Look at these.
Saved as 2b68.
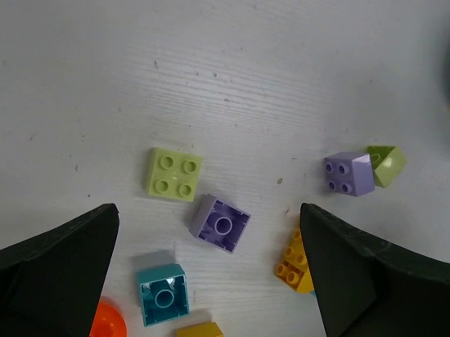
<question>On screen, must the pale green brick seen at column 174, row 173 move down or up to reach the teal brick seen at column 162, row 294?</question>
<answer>Down</answer>
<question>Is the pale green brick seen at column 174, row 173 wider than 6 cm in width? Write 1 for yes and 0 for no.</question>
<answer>0</answer>
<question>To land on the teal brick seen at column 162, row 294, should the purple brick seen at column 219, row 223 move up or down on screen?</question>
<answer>Down</answer>
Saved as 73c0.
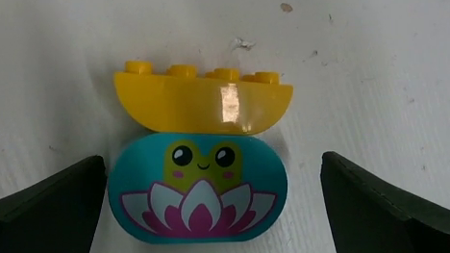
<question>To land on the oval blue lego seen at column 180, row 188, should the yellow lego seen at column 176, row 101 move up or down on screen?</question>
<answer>Down</answer>
